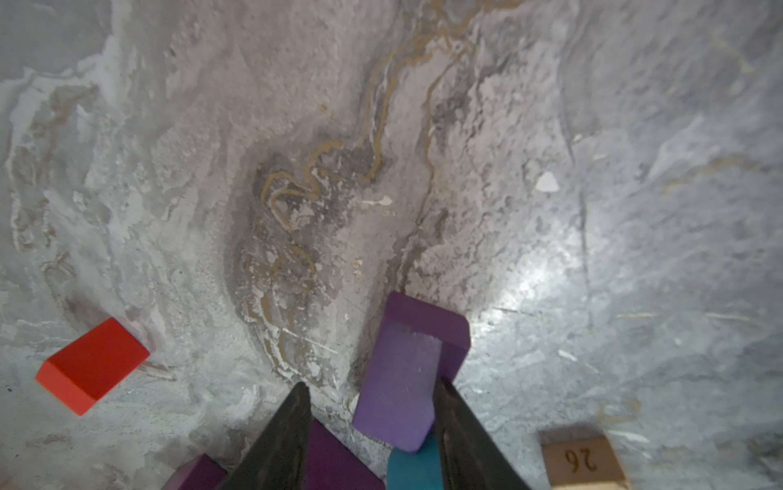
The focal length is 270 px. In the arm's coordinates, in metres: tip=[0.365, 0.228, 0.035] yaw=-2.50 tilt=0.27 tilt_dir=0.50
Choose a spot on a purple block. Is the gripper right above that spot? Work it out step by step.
Purple block: at (407, 373)
Spot straight below the gripper: (382, 379)
Offset right in the image ≈ 0.009 m
Offset up in the image ≈ 0.006 m
Image right, in the arm's axes = (cos(yaw), sin(yaw)) = (cos(-2.50), sin(-2.50)) = (-0.801, -0.598)
Image up, in the arm's axes = (-sin(yaw), cos(yaw)) = (0.598, -0.801)
Move = offset right · image right + offset up · image up = 0.009 · (-0.801, -0.598) + 0.006 · (0.598, -0.801) = (-0.004, -0.010) m
Goal = tip + move = (0.365, 0.228) + (-0.004, -0.010) = (0.361, 0.218) m
Length of the move = √((-0.004)² + (-0.010)²) = 0.011 m
Lined up (within 0.02 m)? 0.011 < 0.02, so yes
